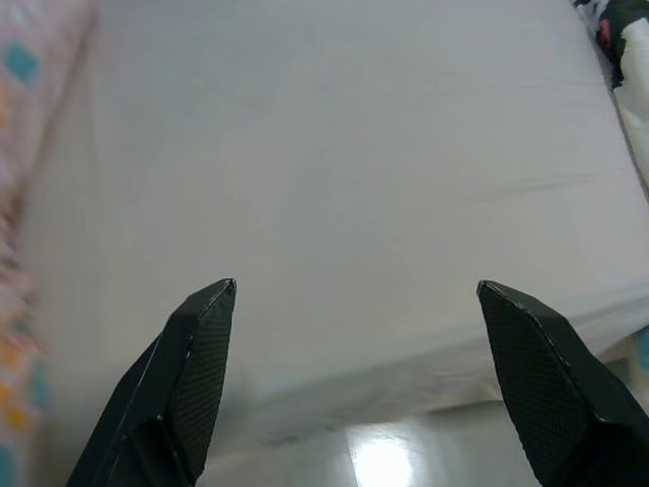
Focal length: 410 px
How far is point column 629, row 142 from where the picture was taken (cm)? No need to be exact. 48 centimetres
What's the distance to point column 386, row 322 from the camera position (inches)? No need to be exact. 15 inches
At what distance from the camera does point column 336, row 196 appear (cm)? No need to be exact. 42 centimetres
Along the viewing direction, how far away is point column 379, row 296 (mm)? 380 millimetres
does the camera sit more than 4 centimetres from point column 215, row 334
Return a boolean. true
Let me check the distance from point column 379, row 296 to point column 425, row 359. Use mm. 68 millimetres
